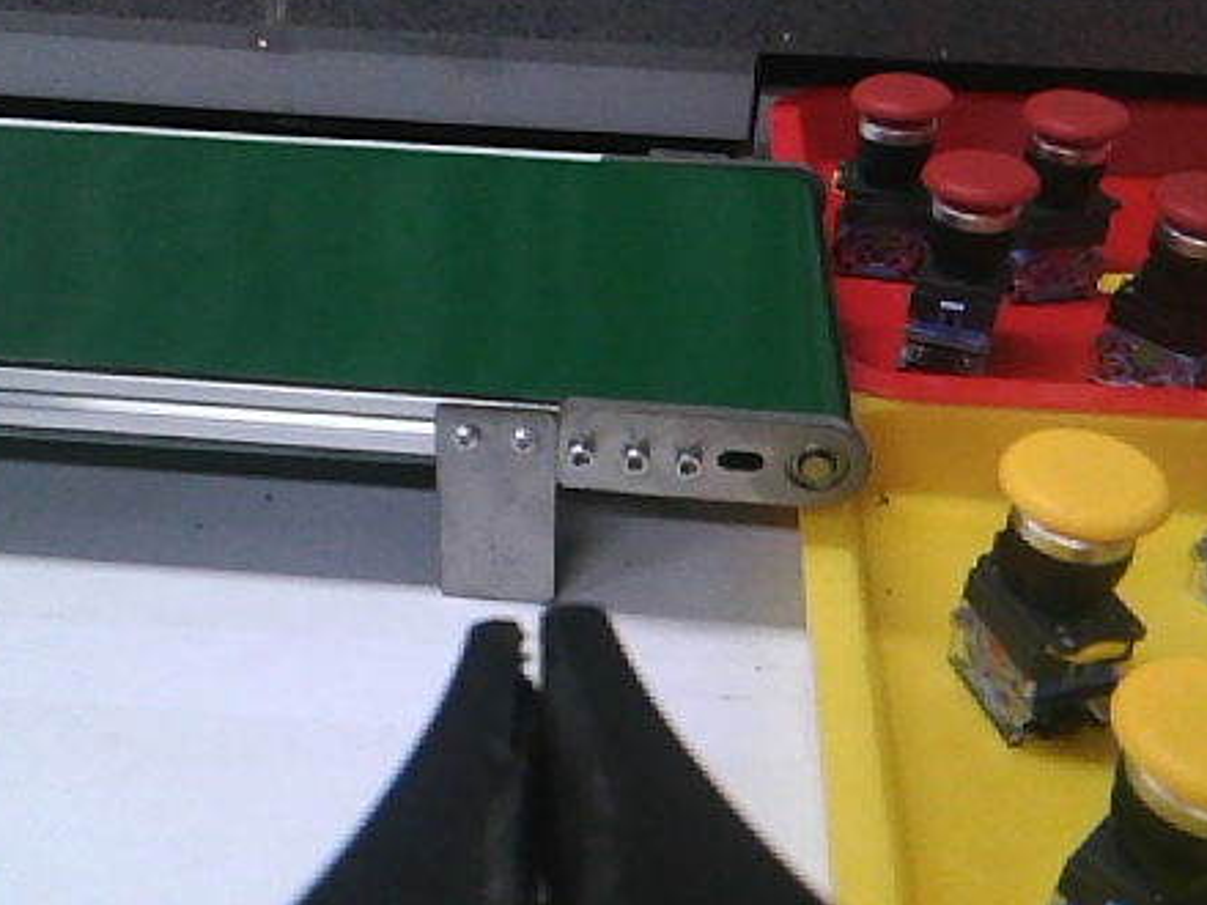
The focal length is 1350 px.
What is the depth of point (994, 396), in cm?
42.3
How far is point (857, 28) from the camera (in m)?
0.59
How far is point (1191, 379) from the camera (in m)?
0.45
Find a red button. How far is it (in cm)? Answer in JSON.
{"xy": [901, 100], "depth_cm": 50.6}
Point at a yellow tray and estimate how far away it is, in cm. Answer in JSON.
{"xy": [955, 826], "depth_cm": 32.5}
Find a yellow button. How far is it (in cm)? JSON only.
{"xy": [1084, 484], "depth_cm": 31.4}
